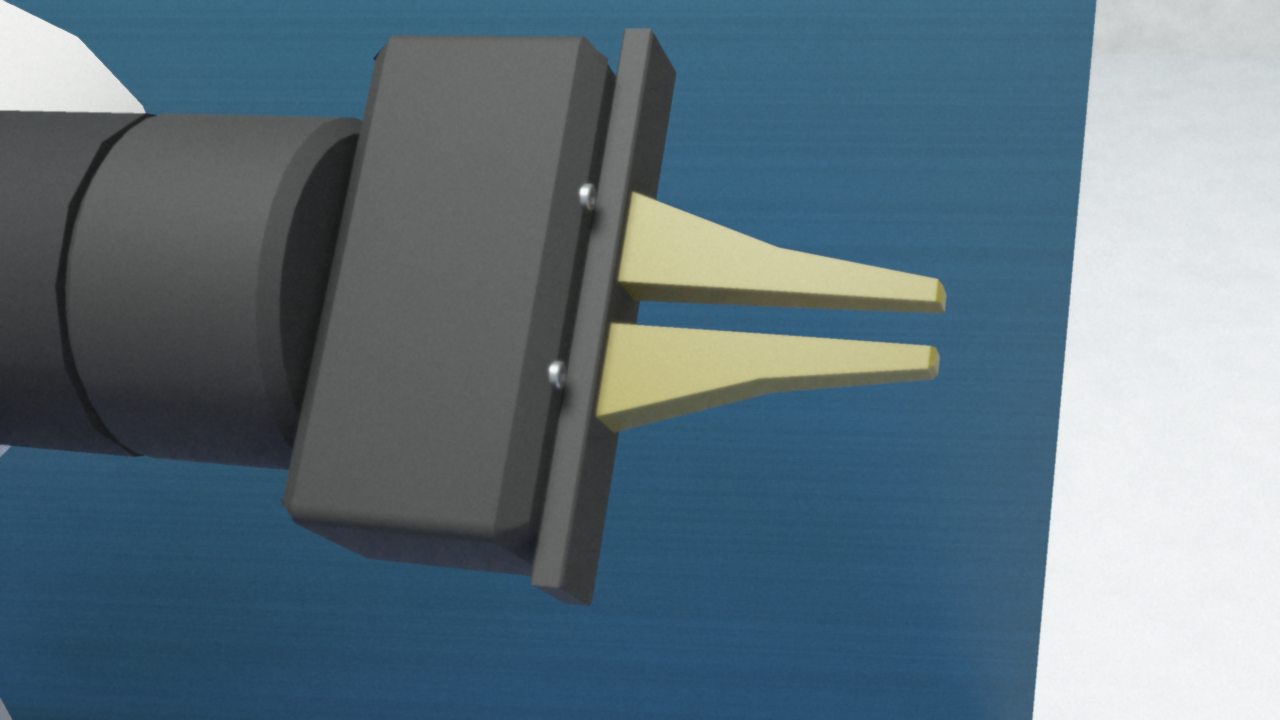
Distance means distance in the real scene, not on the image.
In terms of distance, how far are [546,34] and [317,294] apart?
0.285 metres

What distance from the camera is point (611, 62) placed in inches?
23.67

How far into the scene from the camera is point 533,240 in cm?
32.2

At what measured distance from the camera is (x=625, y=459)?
681 mm

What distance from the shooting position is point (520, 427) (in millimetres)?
313

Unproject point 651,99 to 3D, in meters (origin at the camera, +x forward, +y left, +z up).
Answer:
(0.341, -0.002, 0.050)

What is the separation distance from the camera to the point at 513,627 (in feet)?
2.388

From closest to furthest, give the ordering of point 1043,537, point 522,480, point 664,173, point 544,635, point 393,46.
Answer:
point 522,480 → point 393,46 → point 664,173 → point 1043,537 → point 544,635

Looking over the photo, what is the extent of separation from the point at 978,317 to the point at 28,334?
0.379 m

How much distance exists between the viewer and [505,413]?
313mm

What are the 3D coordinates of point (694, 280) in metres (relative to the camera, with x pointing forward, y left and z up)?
(0.326, -0.010, 0.014)

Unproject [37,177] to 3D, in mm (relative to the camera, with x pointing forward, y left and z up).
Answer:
(339, 114, 35)

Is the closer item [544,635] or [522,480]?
[522,480]

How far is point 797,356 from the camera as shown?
12.45 inches

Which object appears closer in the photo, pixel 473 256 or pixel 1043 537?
pixel 473 256

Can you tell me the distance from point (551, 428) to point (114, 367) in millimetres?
83

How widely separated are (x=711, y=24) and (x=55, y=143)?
11.41 inches

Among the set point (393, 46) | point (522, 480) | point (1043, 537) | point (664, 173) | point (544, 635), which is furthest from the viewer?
point (544, 635)

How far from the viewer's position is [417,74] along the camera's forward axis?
340 millimetres

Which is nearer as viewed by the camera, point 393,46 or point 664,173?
point 393,46

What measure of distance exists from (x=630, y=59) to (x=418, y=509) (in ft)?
0.310

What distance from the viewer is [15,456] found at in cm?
71.4

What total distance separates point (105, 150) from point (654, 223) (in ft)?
0.350
